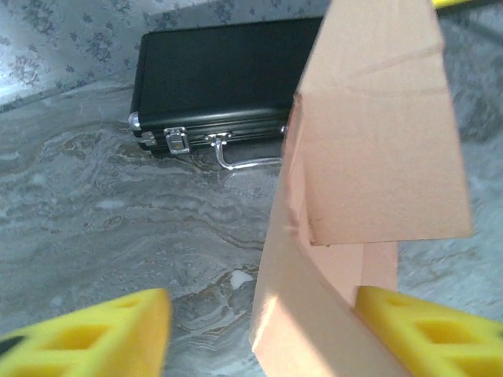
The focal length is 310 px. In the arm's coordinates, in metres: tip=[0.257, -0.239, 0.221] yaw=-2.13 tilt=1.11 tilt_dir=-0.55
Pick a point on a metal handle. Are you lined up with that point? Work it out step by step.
Metal handle: pixel (218, 140)
Where the gripper would land if it went straight down: below the picture
Error right in the picture ~ -0.051 m
Error up in the picture ~ 0.248 m
Picture right, in the arm's axes = (cos(yaw), sin(yaw)) = (cos(-2.13), sin(-2.13)) = (-0.531, -0.848)
Picture up, in the arm's axes = (-sin(yaw), cos(yaw)) = (0.848, -0.531)
Move = error right * picture right + error up * picture up = -0.051 * (-0.531, -0.848) + 0.248 * (0.848, -0.531) = (0.237, -0.088) m
Target = tip + move = (0.257, -0.239) + (0.237, -0.088) = (0.494, -0.327) m
Distance to move = sqrt(0.237**2 + (-0.088)**2) = 0.253 m
Lined up (within 0.02 m)? 0.253 >= 0.02, so no
